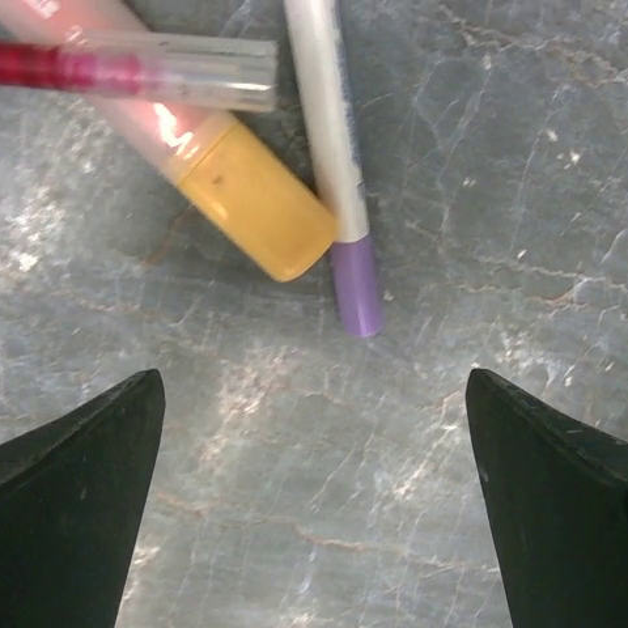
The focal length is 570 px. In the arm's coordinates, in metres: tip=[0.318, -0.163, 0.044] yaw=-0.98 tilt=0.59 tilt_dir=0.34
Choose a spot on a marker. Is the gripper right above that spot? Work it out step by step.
Marker: at (326, 134)
Going straight down, the gripper lands at: (297, 342)
Gap right in the image ≈ 0.008 m
Gap up in the image ≈ 0.063 m
Image right, in the arm's axes = (cos(yaw), sin(yaw)) = (cos(-0.98), sin(-0.98)) = (0.557, -0.830)
Image up, in the arm's axes = (-sin(yaw), cos(yaw)) = (0.830, 0.557)
Move = gap right · image right + gap up · image up = 0.008 · (0.557, -0.830) + 0.063 · (0.830, 0.557) = (0.057, 0.028) m
Target = tip + move = (0.318, -0.163) + (0.057, 0.028) = (0.375, -0.135) m
Length of the move = √(0.057² + 0.028²) = 0.064 m
Lined up (within 0.02 m)? 0.064 ≥ 0.02, so no
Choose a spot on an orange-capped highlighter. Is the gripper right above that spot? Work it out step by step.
Orange-capped highlighter: at (203, 149)
Going straight down, the gripper lands at: (297, 342)
Gap right in the image ≈ -0.025 m
Gap up in the image ≈ 0.060 m
Image right, in the arm's axes = (cos(yaw), sin(yaw)) = (cos(-0.98), sin(-0.98)) = (0.557, -0.830)
Image up, in the arm's axes = (-sin(yaw), cos(yaw)) = (0.830, 0.557)
Move = gap right · image right + gap up · image up = -0.025 · (0.557, -0.830) + 0.060 · (0.830, 0.557) = (0.036, 0.054) m
Target = tip + move = (0.318, -0.163) + (0.036, 0.054) = (0.354, -0.109) m
Length of the move = √(0.036² + 0.054²) = 0.065 m
Lined up (within 0.02 m)? 0.065 ≥ 0.02, so no
